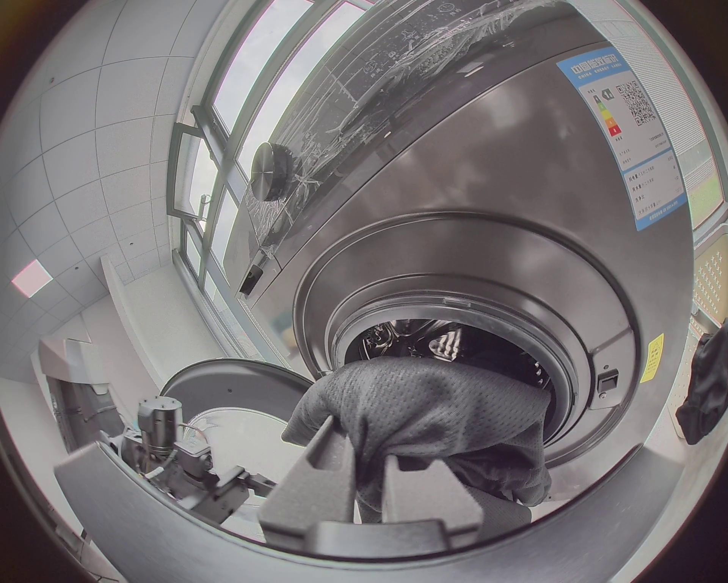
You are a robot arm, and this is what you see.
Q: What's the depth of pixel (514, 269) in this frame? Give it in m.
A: 0.116
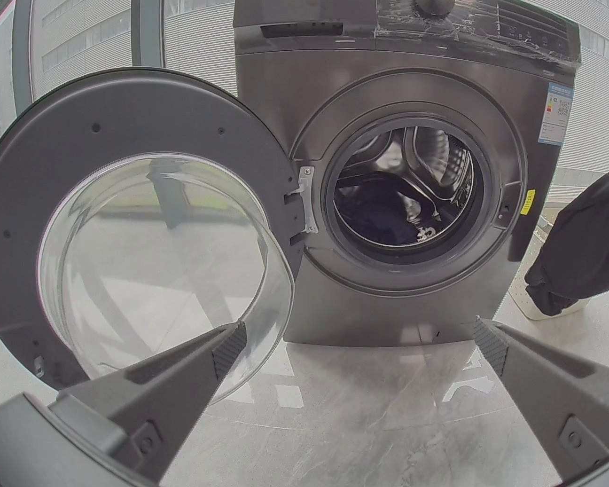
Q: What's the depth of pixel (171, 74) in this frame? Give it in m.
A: 0.207
